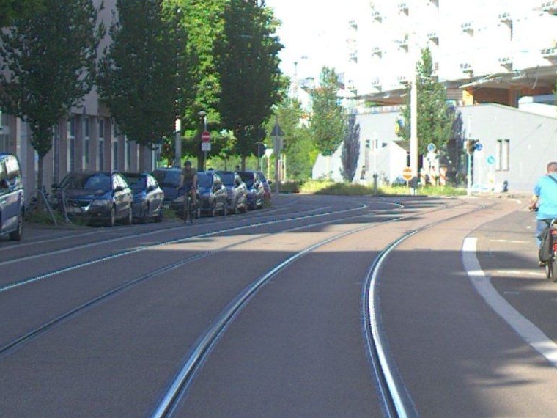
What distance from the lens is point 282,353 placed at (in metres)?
20.4

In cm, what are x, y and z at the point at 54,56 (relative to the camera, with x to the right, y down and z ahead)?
(-565, -383, 6332)

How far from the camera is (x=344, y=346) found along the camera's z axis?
20.9m

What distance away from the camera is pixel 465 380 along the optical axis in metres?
18.1

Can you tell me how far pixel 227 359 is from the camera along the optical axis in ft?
64.2

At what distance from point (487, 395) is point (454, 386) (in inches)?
30.1

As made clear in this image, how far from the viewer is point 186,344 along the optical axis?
21275 mm

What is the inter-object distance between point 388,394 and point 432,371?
6.40 feet

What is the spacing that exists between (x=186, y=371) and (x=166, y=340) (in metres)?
3.16

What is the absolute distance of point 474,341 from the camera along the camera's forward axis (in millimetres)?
22125

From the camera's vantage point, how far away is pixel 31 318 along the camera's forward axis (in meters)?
24.7

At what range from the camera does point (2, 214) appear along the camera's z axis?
50.5 meters

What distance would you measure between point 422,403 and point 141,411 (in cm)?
189

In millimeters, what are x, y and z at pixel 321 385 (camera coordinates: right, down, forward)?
(298, 1218, 17503)

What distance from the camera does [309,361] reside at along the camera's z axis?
19.7m

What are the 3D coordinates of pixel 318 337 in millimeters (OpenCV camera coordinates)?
(351, 1132, 22224)
